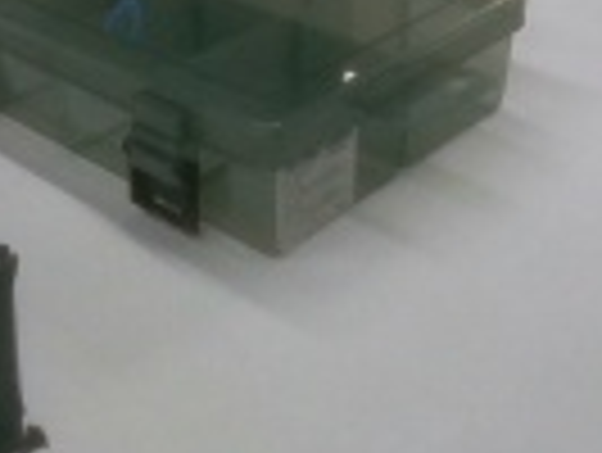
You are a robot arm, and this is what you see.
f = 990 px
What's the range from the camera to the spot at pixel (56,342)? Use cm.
27 centimeters.

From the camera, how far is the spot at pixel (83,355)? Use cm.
26 centimeters.

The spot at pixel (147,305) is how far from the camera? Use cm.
28 centimeters.

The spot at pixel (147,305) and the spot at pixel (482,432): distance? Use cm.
10 centimeters.

